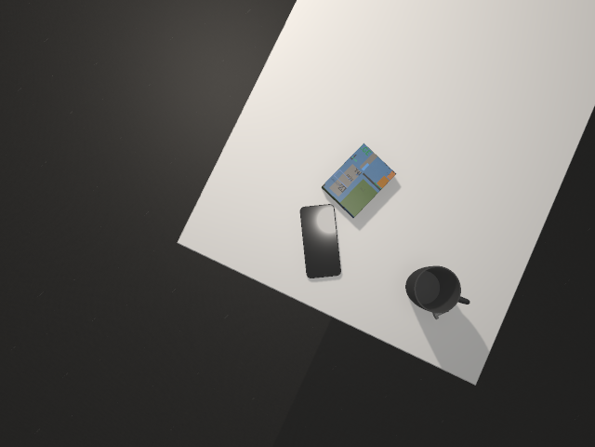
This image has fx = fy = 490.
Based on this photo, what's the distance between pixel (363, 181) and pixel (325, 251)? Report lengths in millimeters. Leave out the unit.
176
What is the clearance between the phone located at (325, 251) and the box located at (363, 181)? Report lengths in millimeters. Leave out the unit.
11
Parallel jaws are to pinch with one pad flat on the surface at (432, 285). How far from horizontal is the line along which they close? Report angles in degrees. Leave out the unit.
90
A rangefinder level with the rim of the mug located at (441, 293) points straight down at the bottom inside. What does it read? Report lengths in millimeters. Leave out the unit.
110
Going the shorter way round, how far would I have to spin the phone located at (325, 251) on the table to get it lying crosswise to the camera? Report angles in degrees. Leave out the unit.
84
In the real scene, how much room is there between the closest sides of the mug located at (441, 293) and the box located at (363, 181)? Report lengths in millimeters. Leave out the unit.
172
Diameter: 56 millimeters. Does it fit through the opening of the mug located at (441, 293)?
yes
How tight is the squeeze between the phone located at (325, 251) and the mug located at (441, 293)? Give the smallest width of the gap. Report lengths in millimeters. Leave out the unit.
143
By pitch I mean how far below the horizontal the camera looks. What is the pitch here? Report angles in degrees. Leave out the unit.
85
